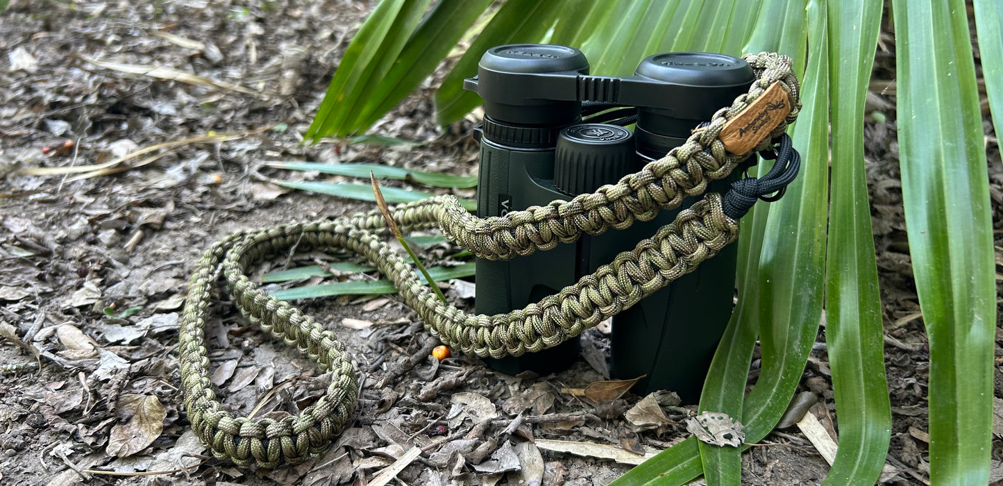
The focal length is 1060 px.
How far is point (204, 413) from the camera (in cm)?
50.2
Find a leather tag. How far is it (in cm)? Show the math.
Pixel: (755, 121)
Edge pixels: (725, 148), (786, 92)
Apparent size = sqrt((786 - 725)^2 + (148 - 92)^2) = 83 px
Actual size: about 3.4 cm
Depth = focal length * actual size / apparent size = 1060 * 3.4 / 83 = 43.4 cm
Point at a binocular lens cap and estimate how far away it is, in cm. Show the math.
Pixel: (696, 69)
Edge pixels: (637, 66), (752, 73)
Apparent size = sqrt((752 - 637)^2 + (73 - 66)^2) = 115 px
Actual size: about 4.9 cm
Depth = focal length * actual size / apparent size = 1060 * 4.9 / 115 = 45.2 cm
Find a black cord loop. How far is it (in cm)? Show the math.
Pixel: (766, 182)
Edge pixels: (727, 215), (795, 150)
Apparent size = sqrt((795 - 727)^2 + (215 - 150)^2) = 94 px
Actual size: about 4.0 cm
Depth = focal length * actual size / apparent size = 1060 * 4.0 / 94 = 45.1 cm
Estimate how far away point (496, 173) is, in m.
0.502
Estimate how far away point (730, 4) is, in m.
0.554
